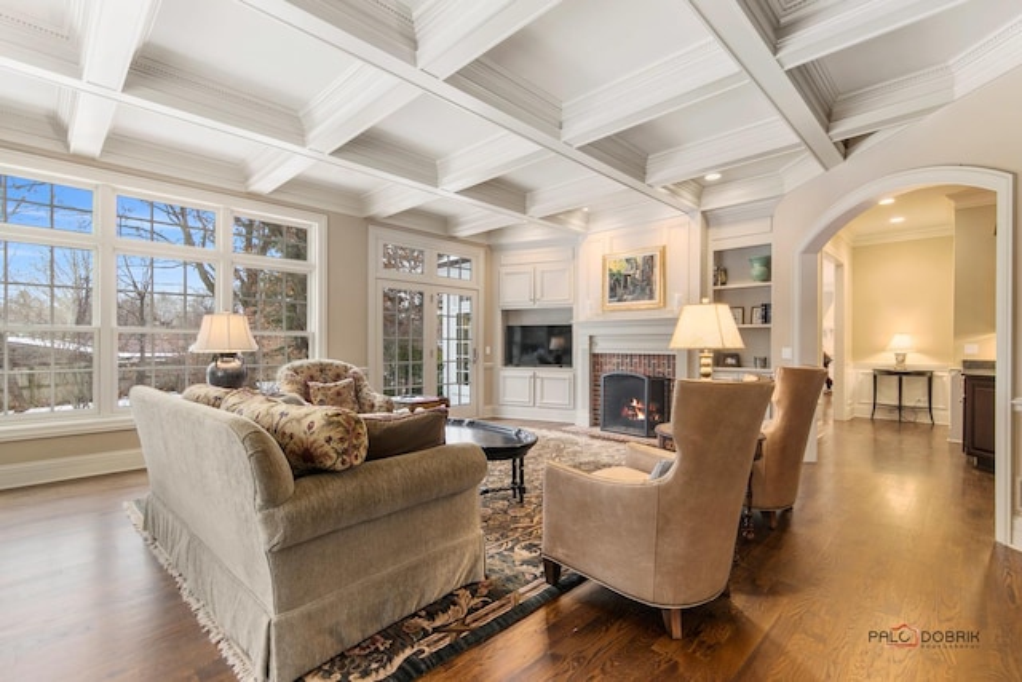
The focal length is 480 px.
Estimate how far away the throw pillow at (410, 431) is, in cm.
199.7
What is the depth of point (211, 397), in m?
2.277
